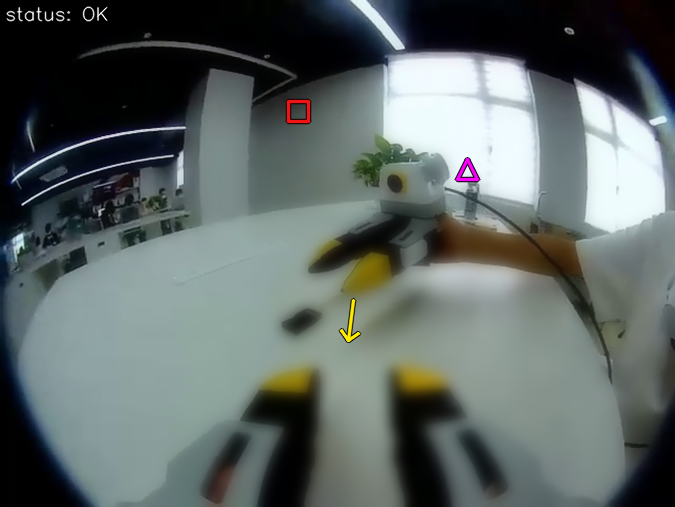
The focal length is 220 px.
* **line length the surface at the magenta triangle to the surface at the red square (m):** 2.531
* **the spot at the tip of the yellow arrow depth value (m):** 0.197
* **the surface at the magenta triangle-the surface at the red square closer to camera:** surface at the magenta triangle
